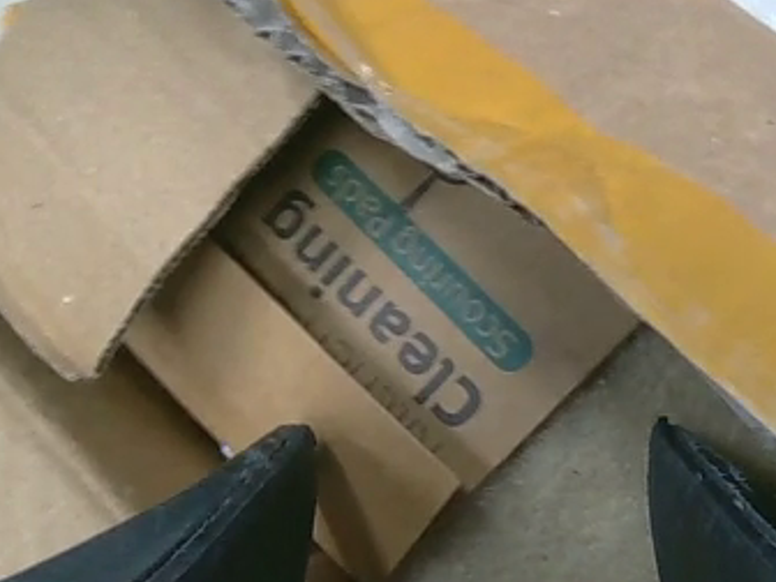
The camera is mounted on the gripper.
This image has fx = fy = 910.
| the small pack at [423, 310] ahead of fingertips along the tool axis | 2.2 cm |
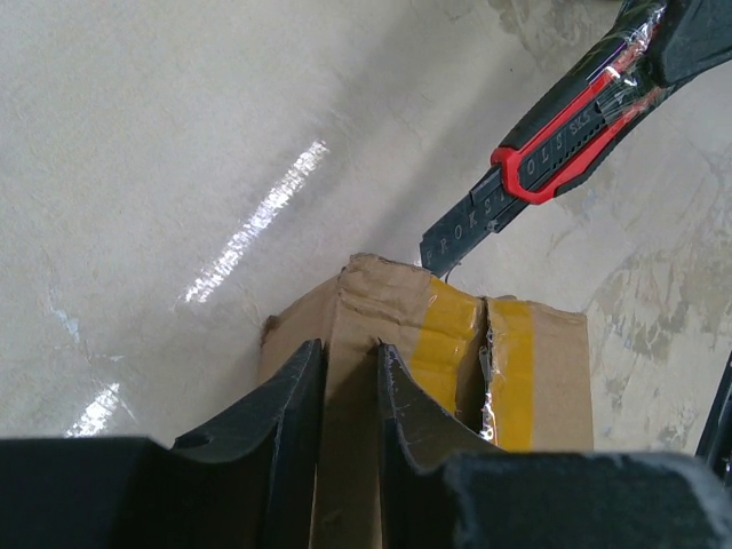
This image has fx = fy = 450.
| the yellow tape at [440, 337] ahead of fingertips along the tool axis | 0.7 cm |
